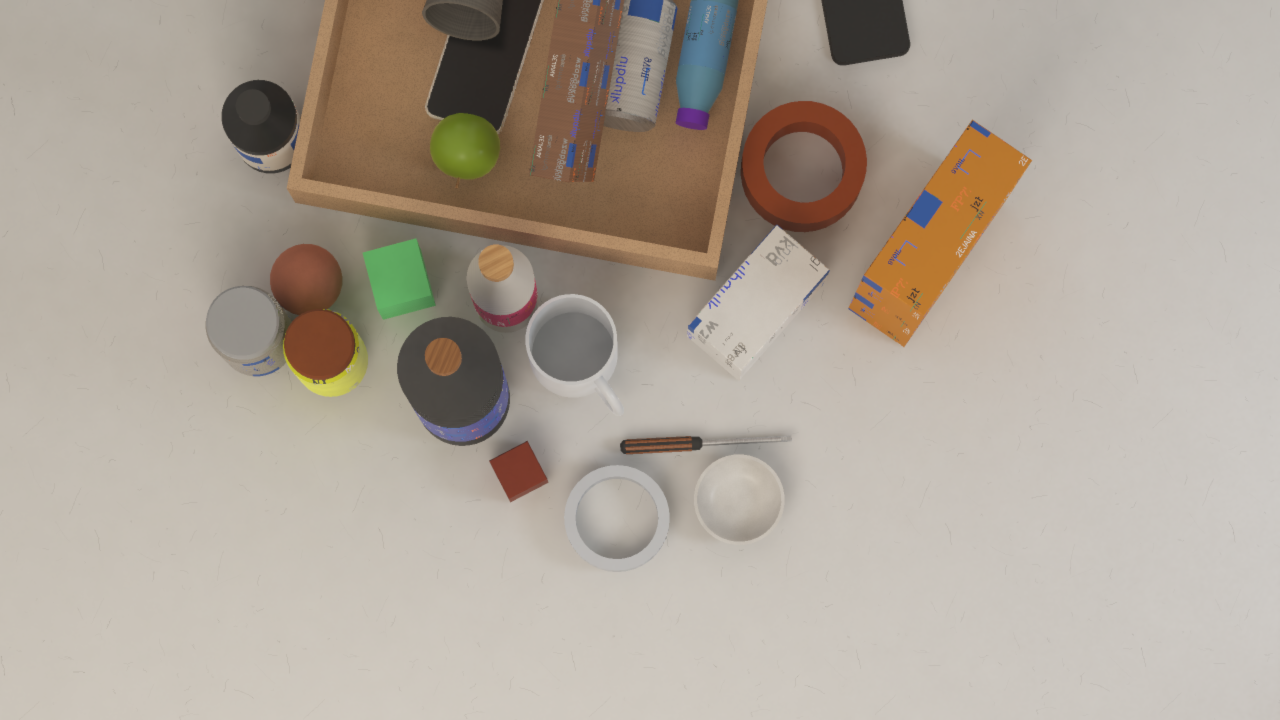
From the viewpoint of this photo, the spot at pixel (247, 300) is 2.8m away.
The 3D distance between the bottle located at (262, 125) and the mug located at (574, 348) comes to 0.4m.
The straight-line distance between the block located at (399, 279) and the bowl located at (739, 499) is 0.4m.
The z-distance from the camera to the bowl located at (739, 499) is 2.9m.
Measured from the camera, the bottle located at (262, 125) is 2.8m away.
